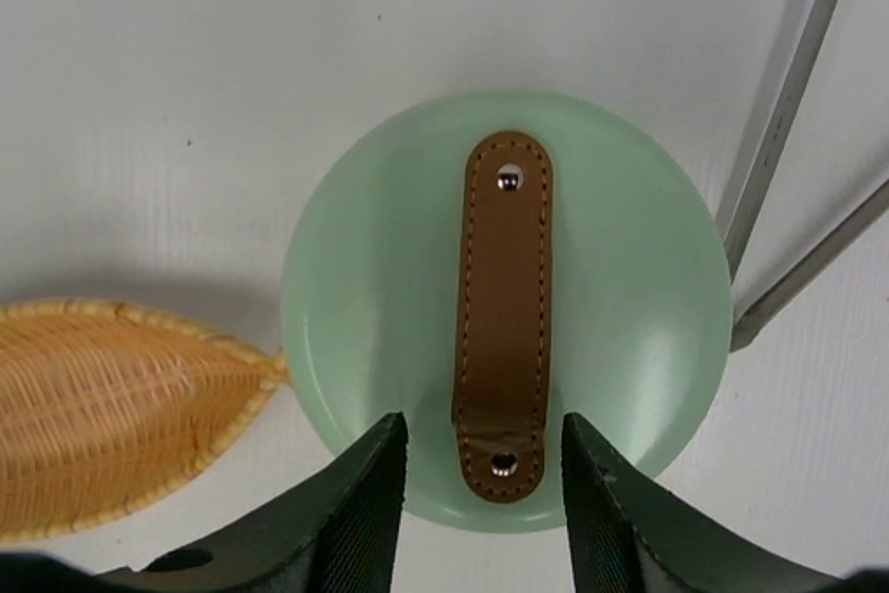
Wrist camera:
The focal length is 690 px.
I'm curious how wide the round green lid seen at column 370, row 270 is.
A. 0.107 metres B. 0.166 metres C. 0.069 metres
A. 0.107 metres
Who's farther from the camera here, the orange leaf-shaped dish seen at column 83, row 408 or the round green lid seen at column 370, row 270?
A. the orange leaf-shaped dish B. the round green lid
A. the orange leaf-shaped dish
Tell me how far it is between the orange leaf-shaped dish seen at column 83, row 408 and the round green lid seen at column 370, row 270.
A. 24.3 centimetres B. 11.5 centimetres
A. 24.3 centimetres
